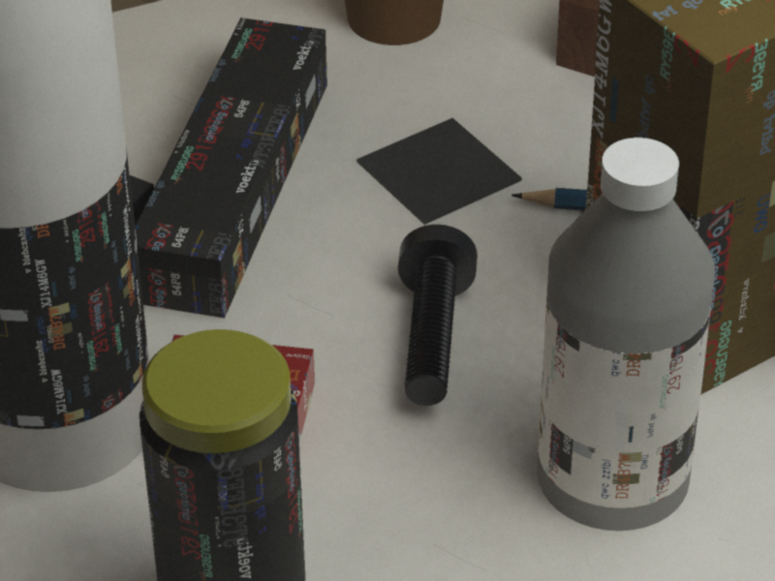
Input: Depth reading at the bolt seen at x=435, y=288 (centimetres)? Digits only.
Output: 107.4
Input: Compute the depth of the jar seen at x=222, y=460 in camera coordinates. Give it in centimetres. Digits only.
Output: 86.6
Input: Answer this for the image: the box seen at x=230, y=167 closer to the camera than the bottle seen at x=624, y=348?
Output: nope
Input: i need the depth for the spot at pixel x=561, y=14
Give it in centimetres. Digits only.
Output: 122.6
